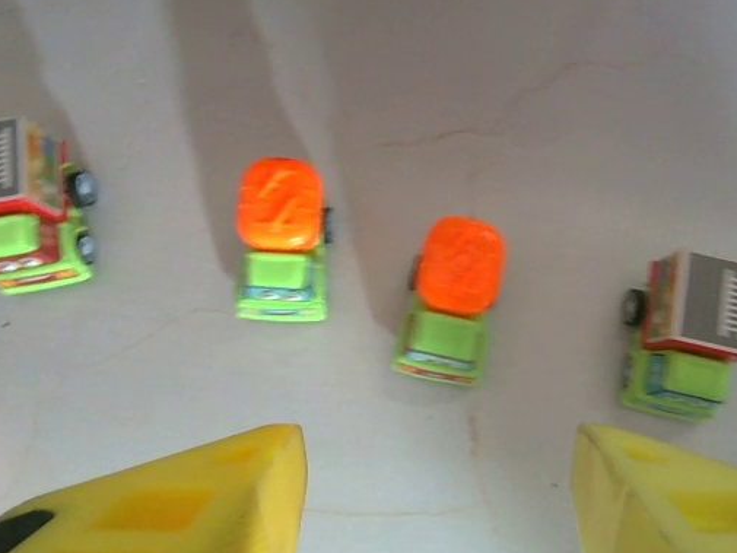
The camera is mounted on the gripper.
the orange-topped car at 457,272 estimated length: 54 mm
